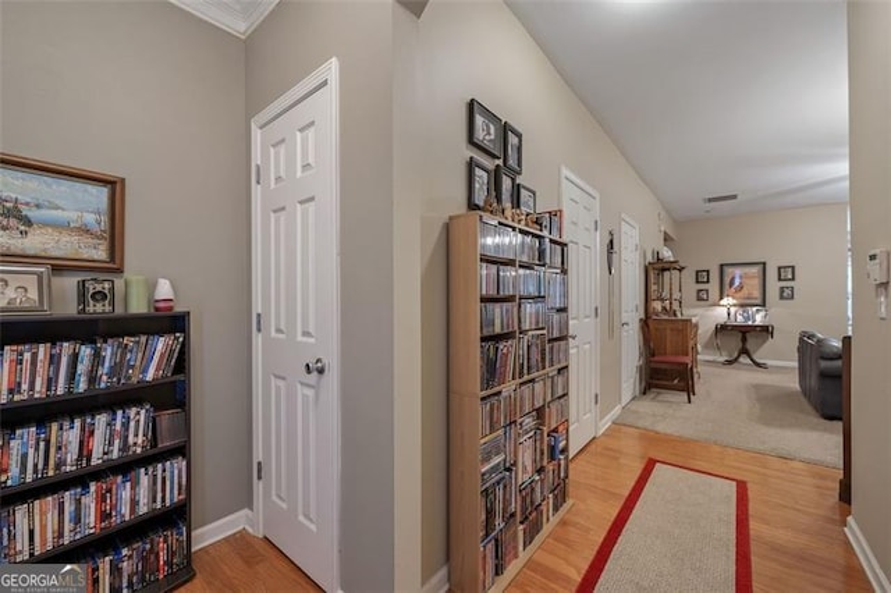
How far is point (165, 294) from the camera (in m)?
1.64
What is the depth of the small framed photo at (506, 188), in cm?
202.5
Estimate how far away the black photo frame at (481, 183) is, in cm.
183.9
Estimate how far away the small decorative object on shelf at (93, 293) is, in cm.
147.5
